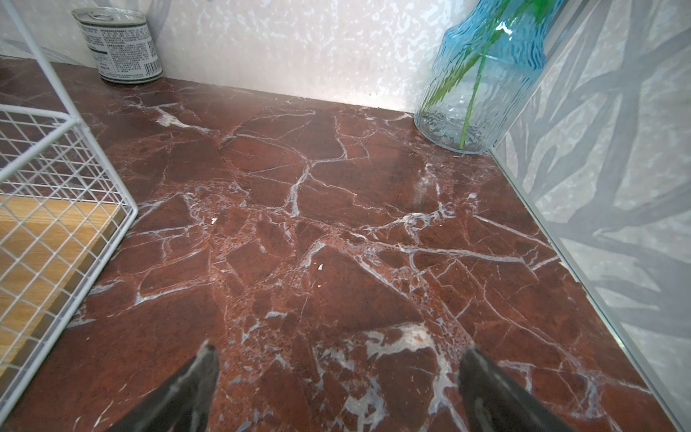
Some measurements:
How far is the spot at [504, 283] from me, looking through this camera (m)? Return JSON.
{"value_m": 0.220}
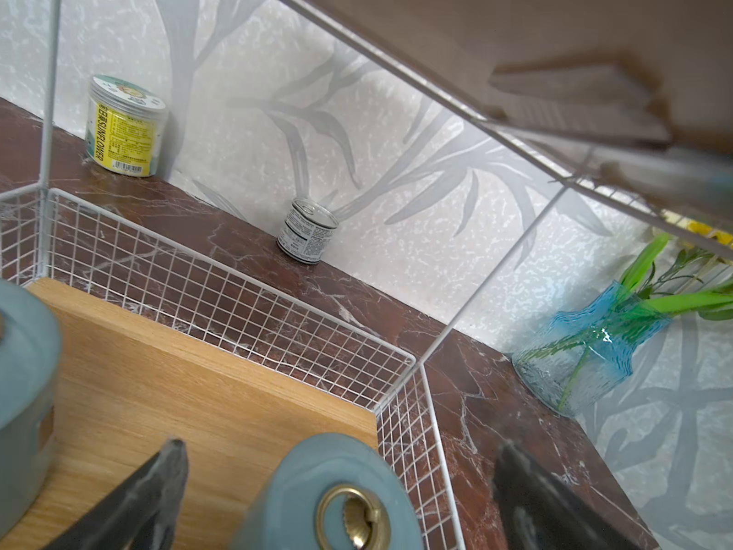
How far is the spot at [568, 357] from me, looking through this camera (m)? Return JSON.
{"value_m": 0.518}
